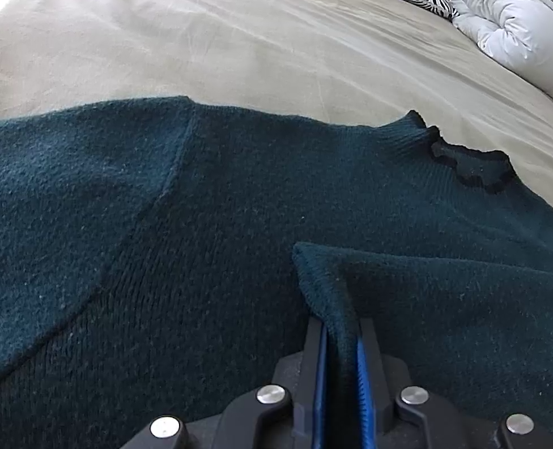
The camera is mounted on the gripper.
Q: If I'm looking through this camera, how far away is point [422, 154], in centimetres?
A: 20.3 cm
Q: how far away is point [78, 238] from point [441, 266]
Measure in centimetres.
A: 14.6 cm
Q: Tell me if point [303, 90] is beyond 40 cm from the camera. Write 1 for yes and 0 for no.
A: 0
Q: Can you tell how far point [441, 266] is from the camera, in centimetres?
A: 14.4 cm
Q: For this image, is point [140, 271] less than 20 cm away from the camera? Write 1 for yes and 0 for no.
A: 1
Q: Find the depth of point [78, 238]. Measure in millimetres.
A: 98 mm
